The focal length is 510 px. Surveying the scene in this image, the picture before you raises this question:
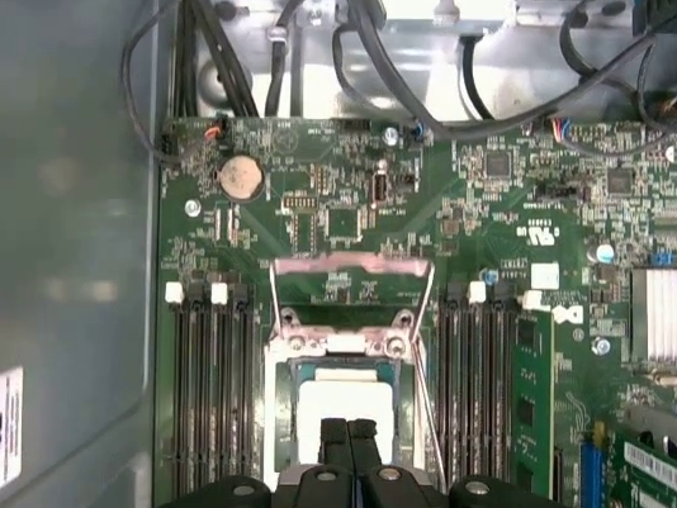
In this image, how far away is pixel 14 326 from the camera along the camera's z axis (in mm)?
130

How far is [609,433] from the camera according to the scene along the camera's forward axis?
224 millimetres

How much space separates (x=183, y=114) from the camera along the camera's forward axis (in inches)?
9.90

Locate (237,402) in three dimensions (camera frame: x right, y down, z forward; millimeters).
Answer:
(-47, 70, 236)

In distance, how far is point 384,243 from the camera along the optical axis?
0.790 feet

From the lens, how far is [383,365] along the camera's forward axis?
0.234 m

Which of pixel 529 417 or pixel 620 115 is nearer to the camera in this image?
pixel 529 417

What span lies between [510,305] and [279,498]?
0.159 meters

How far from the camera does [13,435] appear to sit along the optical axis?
0.132m

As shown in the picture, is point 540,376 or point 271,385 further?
point 271,385

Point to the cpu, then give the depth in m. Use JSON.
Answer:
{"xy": [346, 407], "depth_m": 0.230}

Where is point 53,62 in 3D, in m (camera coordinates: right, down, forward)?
(-0.084, -0.056, 0.142)

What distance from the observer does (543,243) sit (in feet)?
0.796

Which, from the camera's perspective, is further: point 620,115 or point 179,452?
point 620,115

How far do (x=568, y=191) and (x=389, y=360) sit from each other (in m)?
0.113

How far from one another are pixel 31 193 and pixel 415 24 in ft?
0.422

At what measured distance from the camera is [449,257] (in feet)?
0.792

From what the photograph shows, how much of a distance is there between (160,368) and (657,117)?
263 mm
